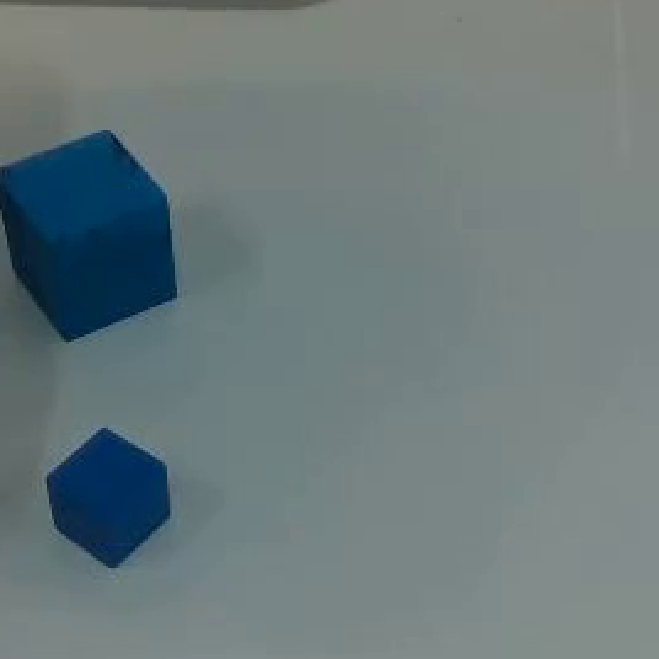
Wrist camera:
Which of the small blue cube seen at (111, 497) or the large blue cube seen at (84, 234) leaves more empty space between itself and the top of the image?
the small blue cube
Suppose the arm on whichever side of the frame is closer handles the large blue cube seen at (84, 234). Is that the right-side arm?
no
